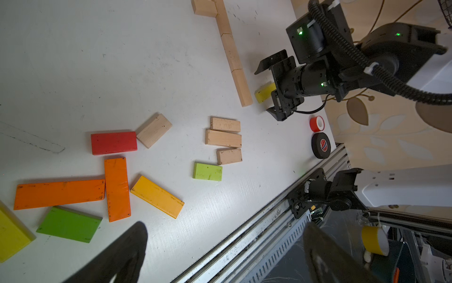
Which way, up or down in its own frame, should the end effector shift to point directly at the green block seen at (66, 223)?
down

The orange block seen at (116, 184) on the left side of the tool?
Yep.

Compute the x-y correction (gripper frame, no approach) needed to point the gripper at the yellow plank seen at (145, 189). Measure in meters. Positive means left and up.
0.133, -0.096

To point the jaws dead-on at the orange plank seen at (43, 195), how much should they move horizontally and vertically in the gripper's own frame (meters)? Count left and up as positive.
0.237, -0.063

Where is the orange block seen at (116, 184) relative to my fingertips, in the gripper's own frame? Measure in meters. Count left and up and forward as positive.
0.168, -0.078, 0.128

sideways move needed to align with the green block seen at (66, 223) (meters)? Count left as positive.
0.213

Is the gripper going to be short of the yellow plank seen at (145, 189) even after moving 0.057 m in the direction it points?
Yep.

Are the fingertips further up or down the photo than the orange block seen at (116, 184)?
Down.

